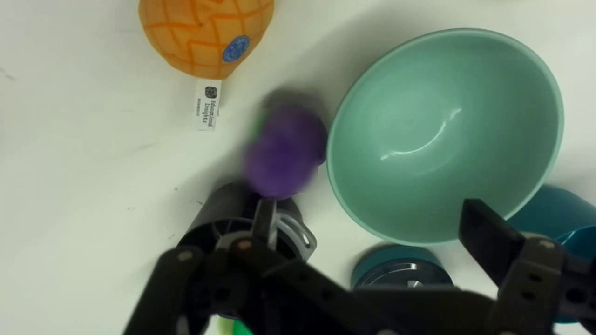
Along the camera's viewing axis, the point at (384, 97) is 302 mm out.
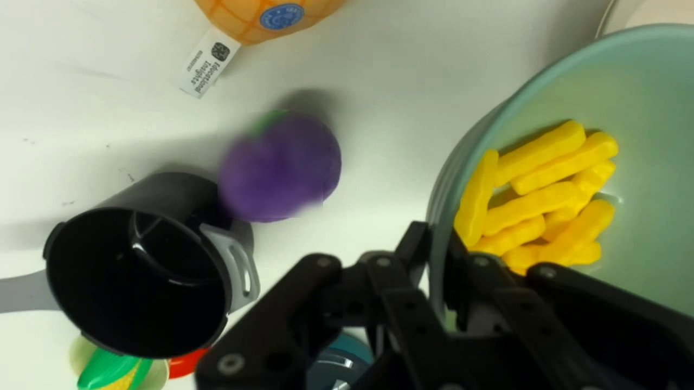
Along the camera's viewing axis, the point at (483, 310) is 109 mm out.
